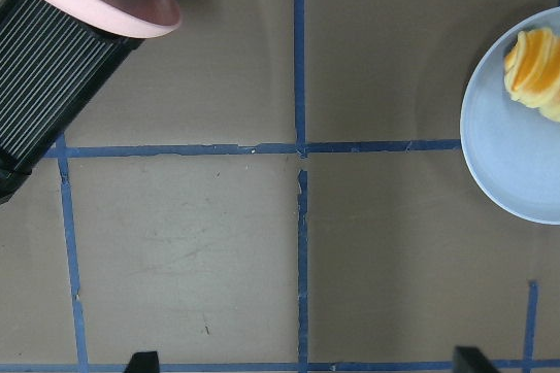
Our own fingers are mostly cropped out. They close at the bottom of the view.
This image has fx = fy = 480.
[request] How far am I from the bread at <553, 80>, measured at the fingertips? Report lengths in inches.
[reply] That's about 14.8 in.
